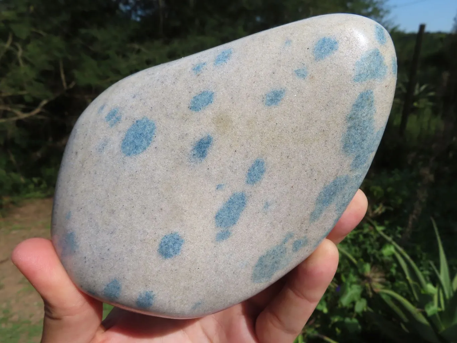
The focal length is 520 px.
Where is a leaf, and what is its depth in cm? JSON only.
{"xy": [443, 265], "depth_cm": 224.2}
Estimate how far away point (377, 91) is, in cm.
134.2
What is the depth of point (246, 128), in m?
1.36
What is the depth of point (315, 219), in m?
1.42
